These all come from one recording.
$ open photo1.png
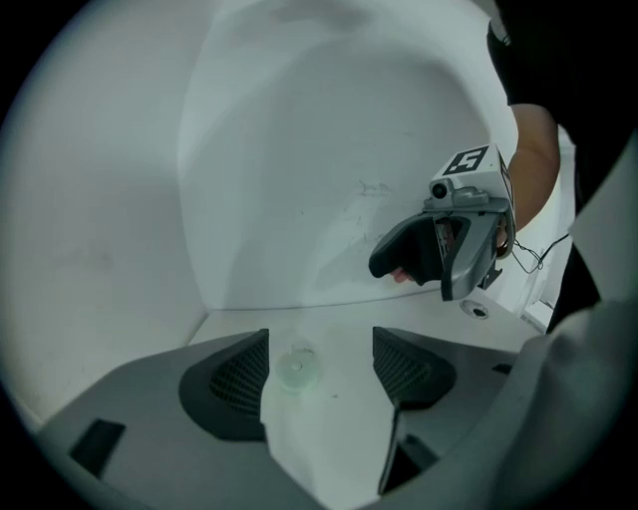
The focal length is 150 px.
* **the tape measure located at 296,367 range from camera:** 17 cm
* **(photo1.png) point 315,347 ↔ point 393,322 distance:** 15 cm
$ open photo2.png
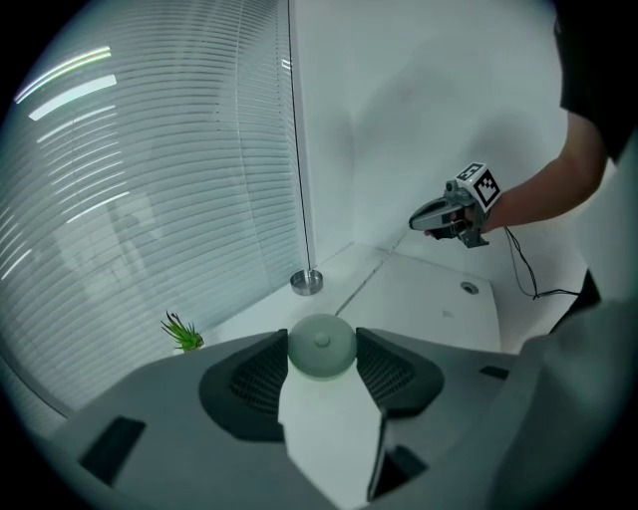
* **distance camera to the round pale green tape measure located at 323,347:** 9 cm
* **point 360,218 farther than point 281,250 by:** 20 cm
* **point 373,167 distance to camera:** 55 cm
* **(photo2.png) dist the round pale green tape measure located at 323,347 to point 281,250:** 42 cm
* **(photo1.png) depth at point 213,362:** 4 cm
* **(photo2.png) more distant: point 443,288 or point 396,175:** Point 396,175
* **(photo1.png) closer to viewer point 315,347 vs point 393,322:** Point 315,347
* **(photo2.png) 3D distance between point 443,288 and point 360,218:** 45 cm
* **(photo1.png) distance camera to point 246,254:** 22 cm
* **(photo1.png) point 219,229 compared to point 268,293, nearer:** Point 219,229
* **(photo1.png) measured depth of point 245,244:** 21 cm
